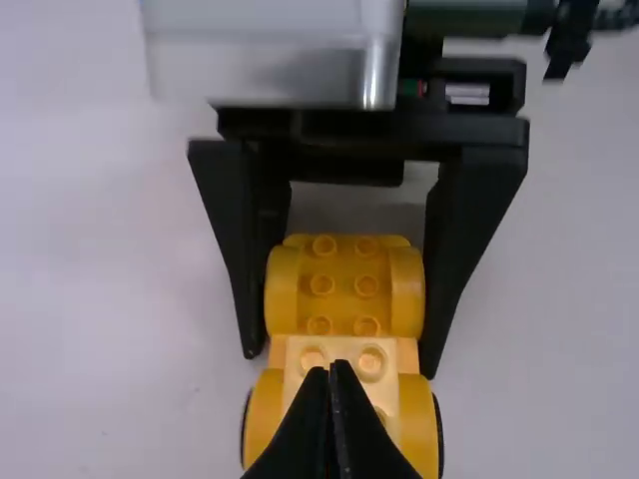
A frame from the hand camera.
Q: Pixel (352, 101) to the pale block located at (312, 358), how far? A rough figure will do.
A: Roughly 8 centimeters.
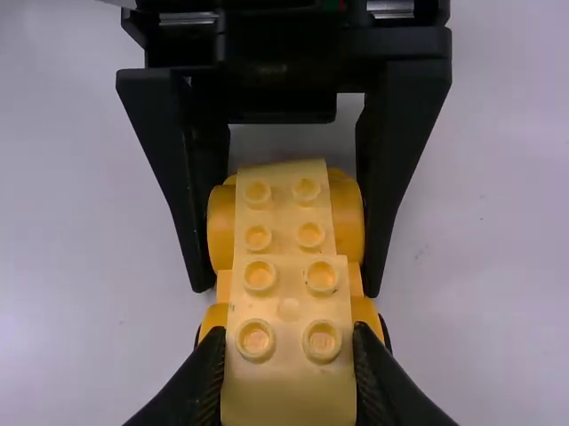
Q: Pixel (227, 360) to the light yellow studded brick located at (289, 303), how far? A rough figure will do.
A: Roughly 2 centimeters.
